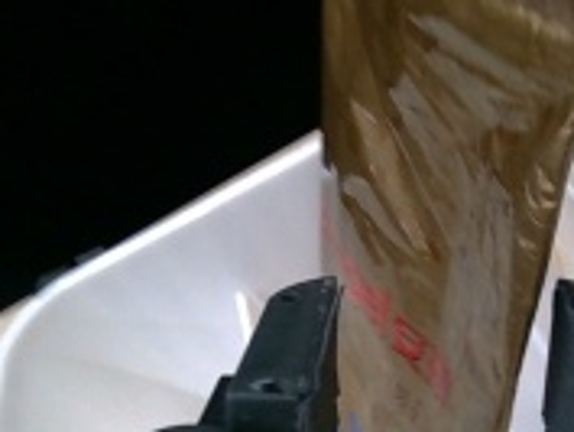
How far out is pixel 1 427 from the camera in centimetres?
19.5

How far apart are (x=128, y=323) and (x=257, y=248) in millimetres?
50

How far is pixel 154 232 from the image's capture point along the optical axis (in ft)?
0.727

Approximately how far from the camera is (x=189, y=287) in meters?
0.232

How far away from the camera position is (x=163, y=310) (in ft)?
0.772

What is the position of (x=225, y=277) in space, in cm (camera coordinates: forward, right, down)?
(23.2, -1.9, 2.0)

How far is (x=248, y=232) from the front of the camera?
0.223 meters

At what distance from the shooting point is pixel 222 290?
234 millimetres

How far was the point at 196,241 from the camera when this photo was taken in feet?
0.729

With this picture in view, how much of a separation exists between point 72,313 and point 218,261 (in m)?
0.048

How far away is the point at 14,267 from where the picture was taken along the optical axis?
3.755 feet

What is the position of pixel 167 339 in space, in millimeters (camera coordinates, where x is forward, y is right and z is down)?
(243, -40, 42)

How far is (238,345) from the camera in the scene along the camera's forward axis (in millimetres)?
249

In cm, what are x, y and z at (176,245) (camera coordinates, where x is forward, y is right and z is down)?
(22.2, -3.3, 1.0)
